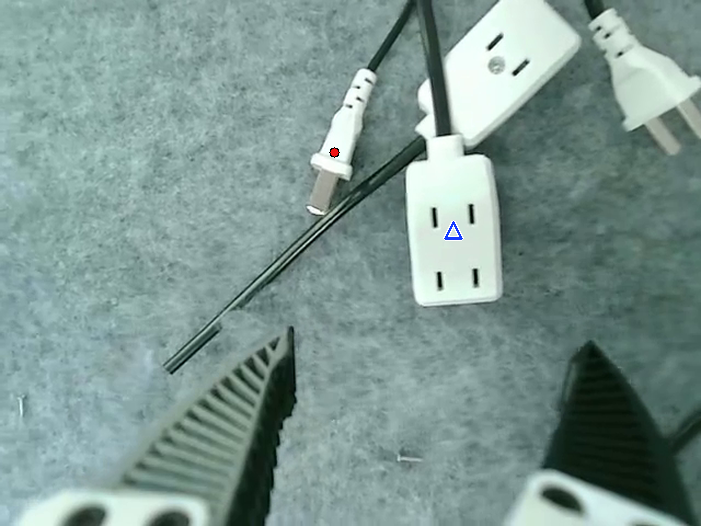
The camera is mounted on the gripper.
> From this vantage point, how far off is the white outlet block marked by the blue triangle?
That's 16.2 cm.
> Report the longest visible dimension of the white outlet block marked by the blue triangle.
around 5.5 cm
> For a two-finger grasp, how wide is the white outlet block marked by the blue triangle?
It's about 2.9 cm across.
